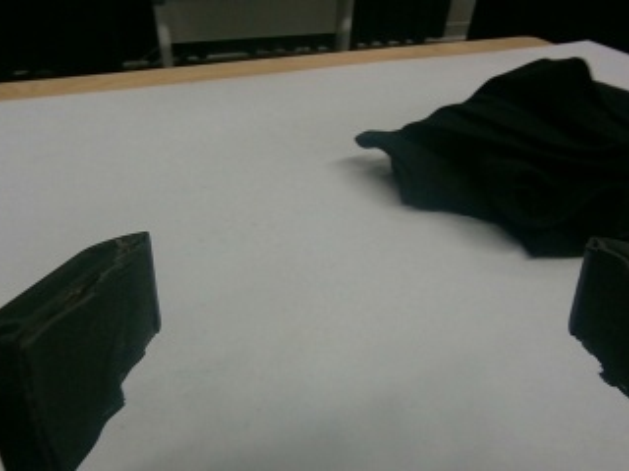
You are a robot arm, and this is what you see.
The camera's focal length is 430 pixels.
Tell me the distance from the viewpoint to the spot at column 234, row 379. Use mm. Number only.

183

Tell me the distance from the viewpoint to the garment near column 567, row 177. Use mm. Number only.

256

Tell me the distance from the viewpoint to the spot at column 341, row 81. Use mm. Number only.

444

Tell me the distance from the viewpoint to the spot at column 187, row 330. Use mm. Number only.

200

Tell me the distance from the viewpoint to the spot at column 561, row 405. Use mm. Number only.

181

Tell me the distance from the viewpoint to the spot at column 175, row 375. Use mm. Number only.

182

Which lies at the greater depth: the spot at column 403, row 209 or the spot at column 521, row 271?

spot at column 403, row 209

